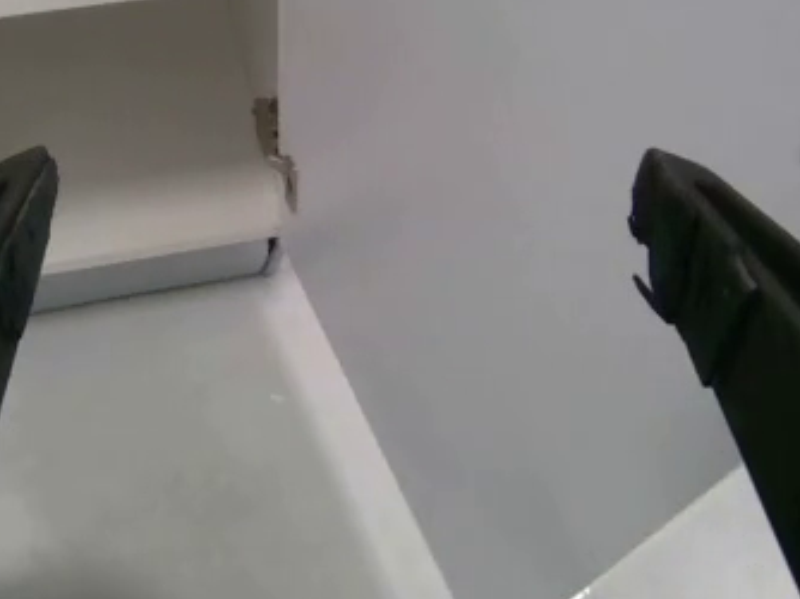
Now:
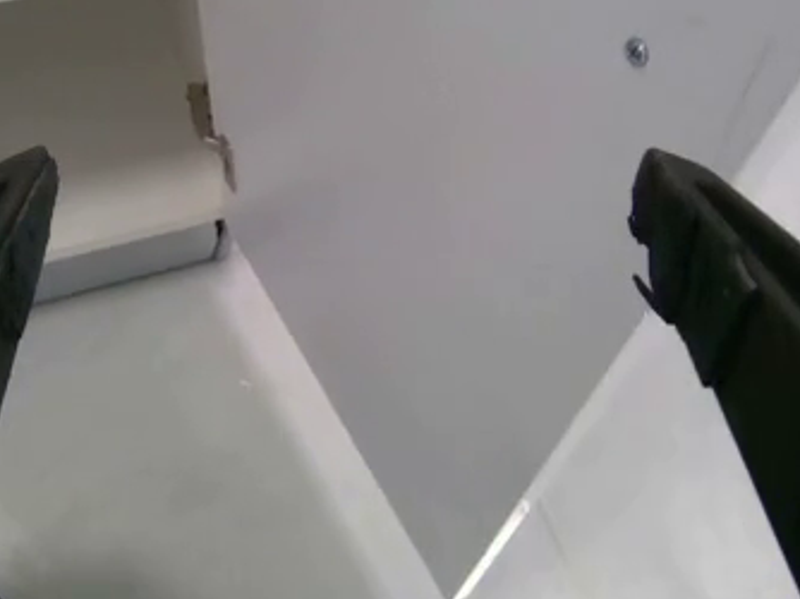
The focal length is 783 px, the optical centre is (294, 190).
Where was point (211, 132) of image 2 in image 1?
[276, 151]
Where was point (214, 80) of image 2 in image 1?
[284, 97]
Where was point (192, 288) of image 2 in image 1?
[237, 301]
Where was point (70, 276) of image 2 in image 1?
[106, 283]
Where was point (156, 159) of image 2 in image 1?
[212, 170]
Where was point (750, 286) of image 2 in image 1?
on the gripper
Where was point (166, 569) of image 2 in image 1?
[192, 588]
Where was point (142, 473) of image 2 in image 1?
[174, 487]
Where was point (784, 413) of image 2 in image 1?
on the gripper
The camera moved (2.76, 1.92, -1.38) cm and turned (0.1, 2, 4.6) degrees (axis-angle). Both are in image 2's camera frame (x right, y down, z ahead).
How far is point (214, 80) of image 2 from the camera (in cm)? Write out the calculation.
In image 1: (284, 97)
Lens distortion: small
With the camera's turn undone = (284, 97) rotated by (-0.1, -2, -4.6) degrees = (249, 100)
Shift in x = 249 − 214 = 35 px
Pixels from centre = 249 − 294 = -45 px
Depth = (focal length × move right − pixels from centre × move ahead) / shift = (783 × 2.76 − (-45) × (-1.38)) / 35 = (2161.08 − 62.1) / 35 = 2098.98 / 35 = 60.0 cm
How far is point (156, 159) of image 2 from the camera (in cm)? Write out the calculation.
In image 1: (212, 170)
Lens distortion: small
With the camera's turn undone = (212, 170) rotated by (-0.1, -2, -4.6) degrees = (183, 179)
Shift in x = 183 − 156 = 27 px
Pixels from centre = 183 − 294 = -111 px
Depth = (focal length × move right − pixels from centre × move ahead) / shift = (783 × 2.76 − (-111) × (-1.38)) / 27 = (2161.08 − 153.18) / 27 = 2007.9 / 27 = 74.4 cm
